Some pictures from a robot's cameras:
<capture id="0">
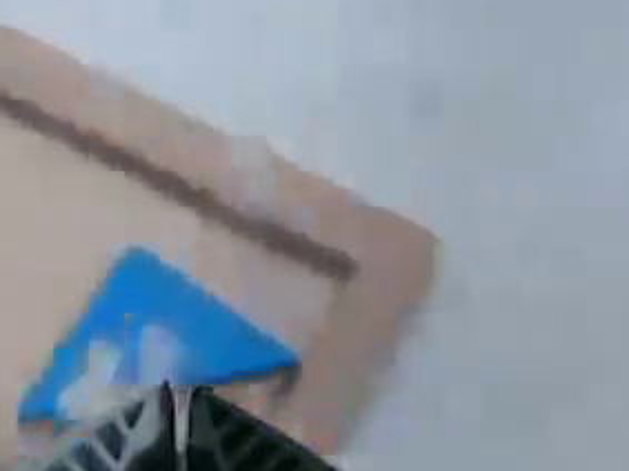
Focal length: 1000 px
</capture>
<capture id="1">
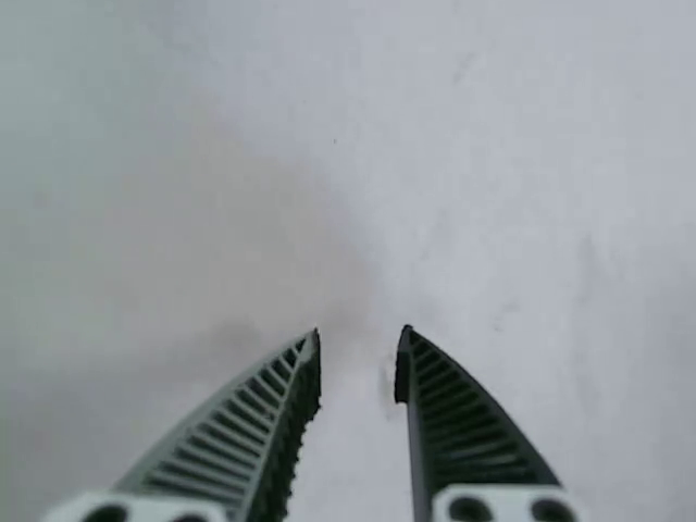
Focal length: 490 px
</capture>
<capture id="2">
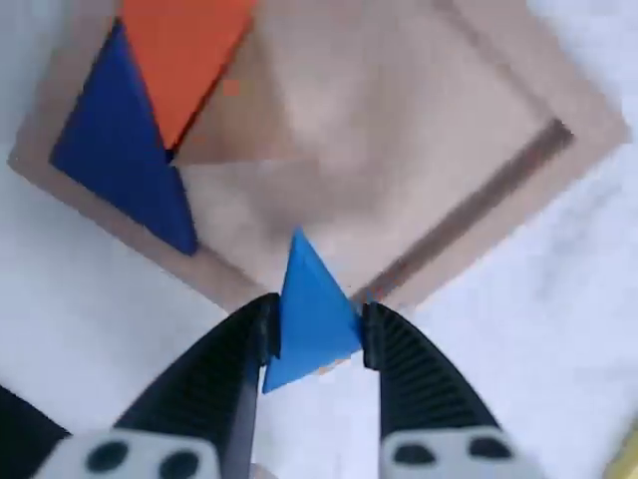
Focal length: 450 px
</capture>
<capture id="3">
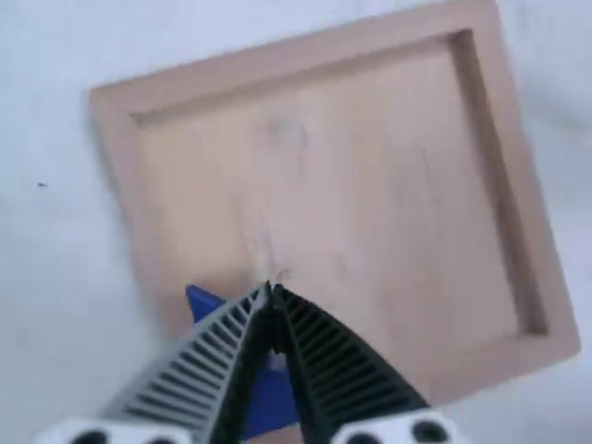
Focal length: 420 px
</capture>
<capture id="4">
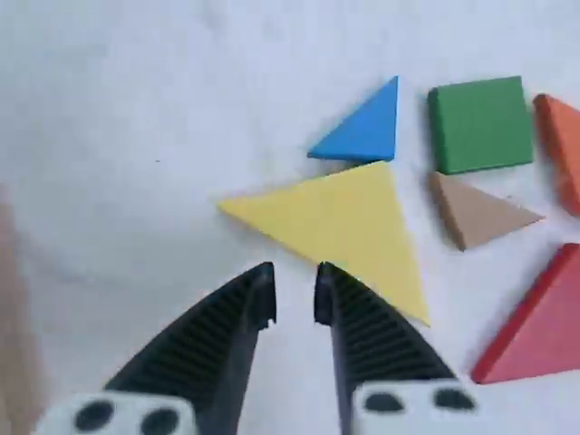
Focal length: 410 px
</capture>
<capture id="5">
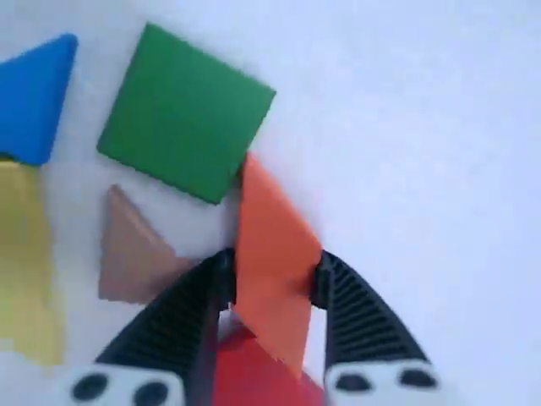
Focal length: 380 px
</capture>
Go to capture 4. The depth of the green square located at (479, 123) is 15.8 cm.
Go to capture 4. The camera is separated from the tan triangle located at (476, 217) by 15.8 cm.
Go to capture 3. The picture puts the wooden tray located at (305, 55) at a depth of 12.4 cm.
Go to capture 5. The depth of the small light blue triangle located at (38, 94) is 9.0 cm.
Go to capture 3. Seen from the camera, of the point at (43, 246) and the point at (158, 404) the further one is the point at (43, 246).
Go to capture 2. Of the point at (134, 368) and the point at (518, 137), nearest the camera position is the point at (518, 137).
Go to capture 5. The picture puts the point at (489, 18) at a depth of 9.9 cm.
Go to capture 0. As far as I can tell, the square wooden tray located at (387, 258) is 16.7 cm from the camera.
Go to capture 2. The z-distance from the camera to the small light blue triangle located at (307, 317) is 11.8 cm.
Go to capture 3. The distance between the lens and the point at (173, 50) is 12.6 cm.
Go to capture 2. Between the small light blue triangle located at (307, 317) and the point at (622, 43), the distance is 10.2 cm.
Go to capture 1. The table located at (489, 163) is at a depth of 14.5 cm.
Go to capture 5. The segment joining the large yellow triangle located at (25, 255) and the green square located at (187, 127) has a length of 5.6 cm.
